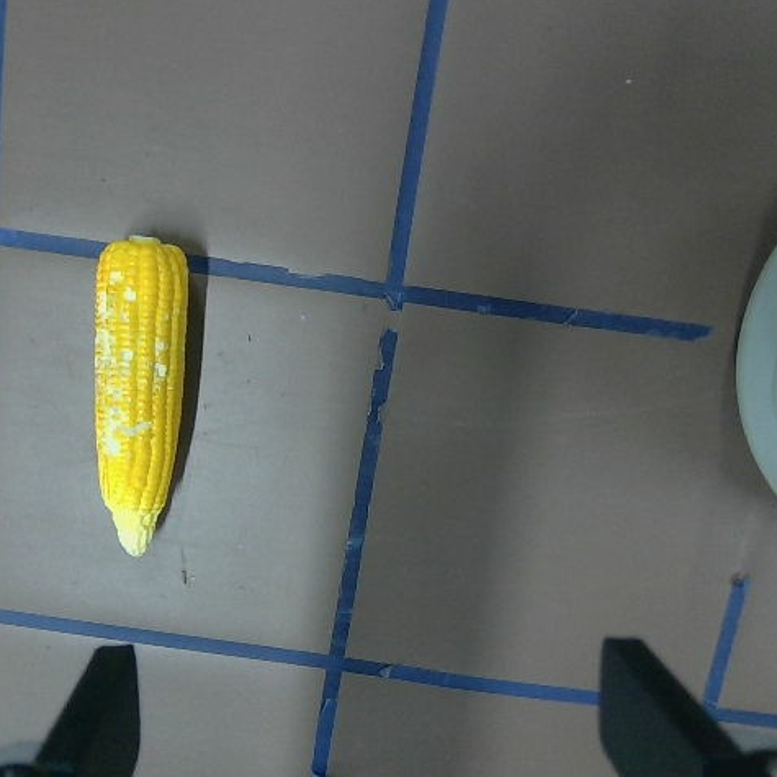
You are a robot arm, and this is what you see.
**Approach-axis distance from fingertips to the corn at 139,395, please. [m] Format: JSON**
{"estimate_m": 0.249}

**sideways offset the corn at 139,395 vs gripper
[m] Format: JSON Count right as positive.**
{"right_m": -0.102}

